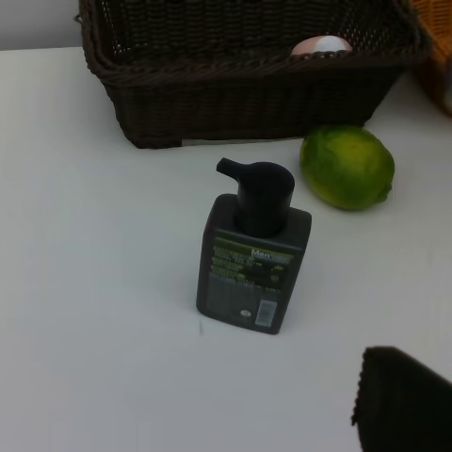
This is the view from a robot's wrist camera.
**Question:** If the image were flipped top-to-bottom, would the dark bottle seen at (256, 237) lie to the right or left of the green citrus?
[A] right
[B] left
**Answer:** B

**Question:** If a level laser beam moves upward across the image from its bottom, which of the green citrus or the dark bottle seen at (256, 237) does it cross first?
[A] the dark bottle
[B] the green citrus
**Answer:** A

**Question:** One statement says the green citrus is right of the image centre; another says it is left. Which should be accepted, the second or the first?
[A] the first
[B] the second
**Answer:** A

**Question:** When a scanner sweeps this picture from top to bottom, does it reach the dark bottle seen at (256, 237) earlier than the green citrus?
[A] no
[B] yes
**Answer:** A

